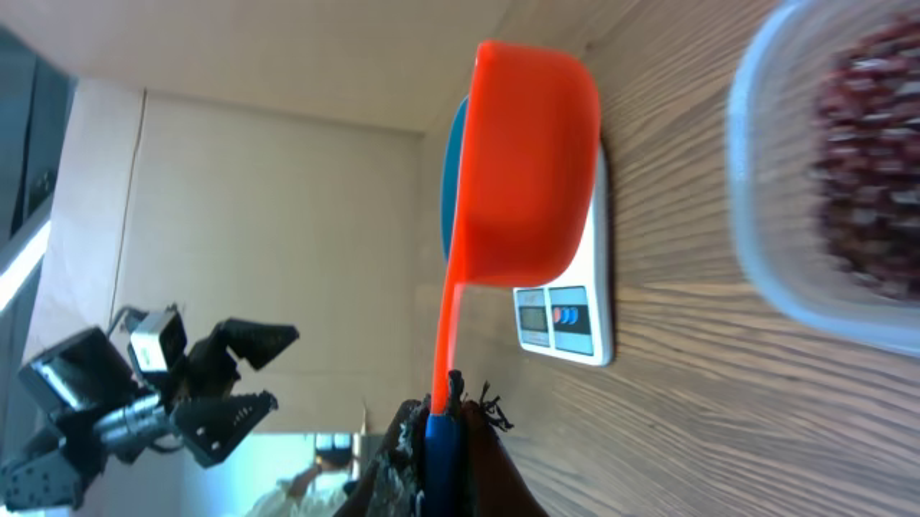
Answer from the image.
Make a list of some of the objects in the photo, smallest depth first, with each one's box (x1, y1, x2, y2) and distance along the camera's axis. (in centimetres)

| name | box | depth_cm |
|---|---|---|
| clear plastic container | [726, 0, 920, 356] | 17.0 |
| white kitchen scale | [441, 99, 614, 366] | 39.5 |

